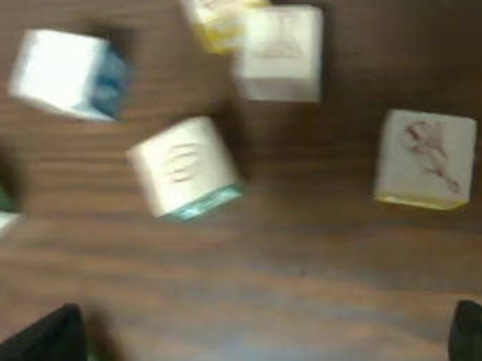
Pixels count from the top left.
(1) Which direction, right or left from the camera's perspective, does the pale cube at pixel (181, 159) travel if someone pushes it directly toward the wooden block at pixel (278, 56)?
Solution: right
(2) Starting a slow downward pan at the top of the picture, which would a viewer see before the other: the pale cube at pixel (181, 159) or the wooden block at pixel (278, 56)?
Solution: the wooden block
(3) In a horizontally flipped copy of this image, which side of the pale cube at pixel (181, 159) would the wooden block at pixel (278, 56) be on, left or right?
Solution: left
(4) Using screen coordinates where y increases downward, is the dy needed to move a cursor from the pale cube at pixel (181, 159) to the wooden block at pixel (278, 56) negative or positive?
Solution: negative
